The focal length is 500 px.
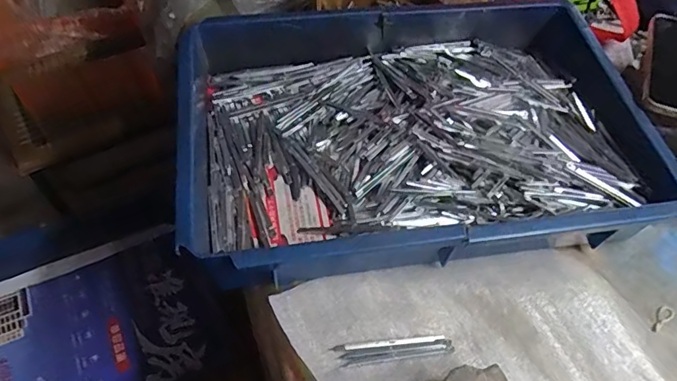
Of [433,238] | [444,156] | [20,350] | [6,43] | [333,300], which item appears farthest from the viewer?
[6,43]

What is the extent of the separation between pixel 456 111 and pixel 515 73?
0.091m

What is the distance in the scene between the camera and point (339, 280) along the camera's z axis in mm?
436

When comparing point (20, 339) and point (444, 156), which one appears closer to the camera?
point (444, 156)

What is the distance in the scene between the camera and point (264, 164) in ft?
1.609

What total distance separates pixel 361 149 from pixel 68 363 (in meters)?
0.466

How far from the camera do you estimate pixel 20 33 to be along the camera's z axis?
0.936 m

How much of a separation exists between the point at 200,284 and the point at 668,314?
21.58 inches

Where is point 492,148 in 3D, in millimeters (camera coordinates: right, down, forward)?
(146, -40, 473)

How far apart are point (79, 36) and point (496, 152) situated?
2.802 feet

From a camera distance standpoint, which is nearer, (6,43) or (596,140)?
(596,140)

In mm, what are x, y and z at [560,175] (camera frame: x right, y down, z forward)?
(204, -13, 459)

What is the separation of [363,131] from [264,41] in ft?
0.478

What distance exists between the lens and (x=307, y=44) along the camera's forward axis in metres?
0.546

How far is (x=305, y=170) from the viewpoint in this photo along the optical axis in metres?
0.483

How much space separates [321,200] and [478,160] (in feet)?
0.501

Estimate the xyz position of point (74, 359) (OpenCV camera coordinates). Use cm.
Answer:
(-33.3, 21.4, 63.5)

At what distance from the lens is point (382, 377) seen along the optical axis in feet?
1.283

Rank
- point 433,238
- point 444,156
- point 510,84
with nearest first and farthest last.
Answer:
point 433,238 → point 444,156 → point 510,84

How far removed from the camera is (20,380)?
62.0 centimetres

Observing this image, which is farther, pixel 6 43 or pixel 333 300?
pixel 6 43

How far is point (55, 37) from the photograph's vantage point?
0.949 meters

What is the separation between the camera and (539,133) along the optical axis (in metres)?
0.486
